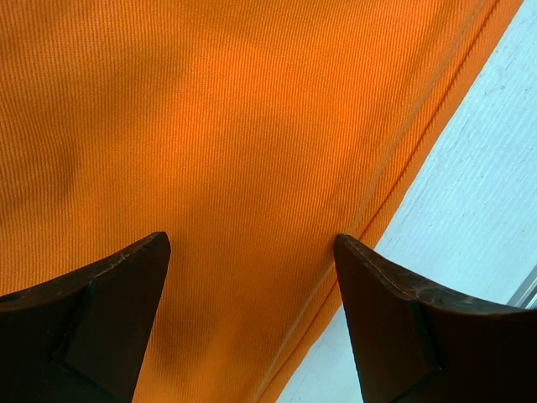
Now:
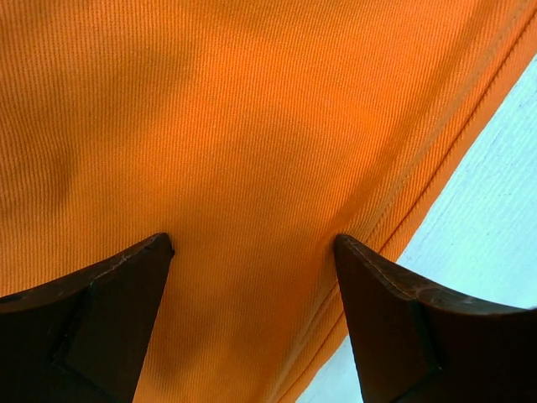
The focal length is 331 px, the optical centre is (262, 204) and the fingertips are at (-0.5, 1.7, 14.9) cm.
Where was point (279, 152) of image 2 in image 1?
[264, 141]
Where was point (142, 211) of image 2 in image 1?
[140, 200]
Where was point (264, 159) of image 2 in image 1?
[250, 149]
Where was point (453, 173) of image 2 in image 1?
[426, 158]
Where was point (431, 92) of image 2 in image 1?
[404, 82]
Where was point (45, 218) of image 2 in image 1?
[52, 208]
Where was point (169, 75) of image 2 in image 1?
[161, 74]
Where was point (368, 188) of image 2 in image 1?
[352, 175]
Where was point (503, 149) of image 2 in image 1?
[472, 135]
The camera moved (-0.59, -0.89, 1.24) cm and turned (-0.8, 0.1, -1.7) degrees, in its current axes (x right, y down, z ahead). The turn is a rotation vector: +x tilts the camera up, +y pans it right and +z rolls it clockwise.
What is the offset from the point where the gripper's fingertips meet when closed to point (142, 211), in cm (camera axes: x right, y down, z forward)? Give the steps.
Same point in image 1: (140, 200)
Lens distortion: small
Corrected for the turn = (140, 200) rotated by (0.8, -0.1, 1.7) degrees = (140, 192)
Shift in y = 192 − 211 = -19 px
Pixels from centre = 192 − 204 = -12 px
Depth = (focal length × move down − pixels from centre × move ahead) ÷ shift = (331 × (-0.89) − (-12) × 1.24) ÷ (-19) = (-294.59 − (-14.88)) ÷ (-19) = -279.71 ÷ (-19) = 14.7 cm
Right of the camera = (x − centre x) × depth ÷ focal length = (142 − 262) × 14.7 ÷ 331 = -5.3 cm
Down from the camera = (y − centre y) × depth ÷ focal length = (211 − 204) × 14.7 ÷ 331 = 0.3 cm
Offset = (right, down, depth) − fingertips = (-5.3, 0.3, 14.7) − (-0.5, 1.7, 14.9) = (-4.8, -1.4, -0.2) cm
If I closed now, would that point be between the fingertips? maybe
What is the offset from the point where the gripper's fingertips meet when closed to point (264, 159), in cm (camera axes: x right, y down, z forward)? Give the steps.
Same point in image 1: (250, 149)
Lens distortion: small
Corrected for the turn = (250, 149) rotated by (0.8, -0.1, 1.7) degrees = (251, 144)
Shift in y = 144 − 159 = -15 px
Pixels from centre = 144 − 204 = -60 px
Depth = (focal length × move down − pixels from centre × move ahead) ÷ shift = (331 × (-0.89) − (-60) × 1.24) ÷ (-15) = (-294.59 − (-74.4)) ÷ (-15) = -220.19 ÷ (-15) = 14.7 cm
Right of the camera = (x − centre x) × depth ÷ focal length = (264 − 262) × 14.7 ÷ 331 = 0.1 cm
Down from the camera = (y − centre y) × depth ÷ focal length = (159 − 204) × 14.7 ÷ 331 = -2.0 cm
Offset = (right, down, depth) − fingertips = (0.1, -2.0, 14.7) − (-0.5, 1.7, 14.9) = (0.6, -3.7, -0.2) cm
If I closed now, would that point be between the fingertips? no
